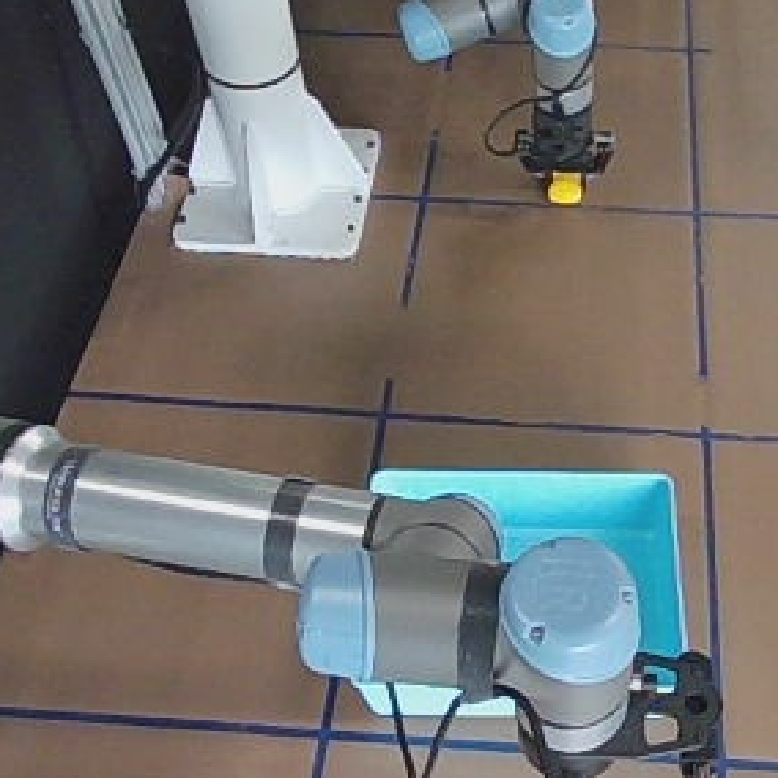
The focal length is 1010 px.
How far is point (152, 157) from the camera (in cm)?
142.2
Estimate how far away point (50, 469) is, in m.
0.72
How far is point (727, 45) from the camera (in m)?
1.70
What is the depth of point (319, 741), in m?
1.02
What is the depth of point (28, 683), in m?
1.06
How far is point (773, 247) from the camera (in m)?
1.43
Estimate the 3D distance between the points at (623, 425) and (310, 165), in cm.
58.5
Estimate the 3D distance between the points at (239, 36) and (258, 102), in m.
0.10
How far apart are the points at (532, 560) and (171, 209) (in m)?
1.11
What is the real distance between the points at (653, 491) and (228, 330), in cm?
61.6
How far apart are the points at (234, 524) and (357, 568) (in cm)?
16.3
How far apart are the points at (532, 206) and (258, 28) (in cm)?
44.6
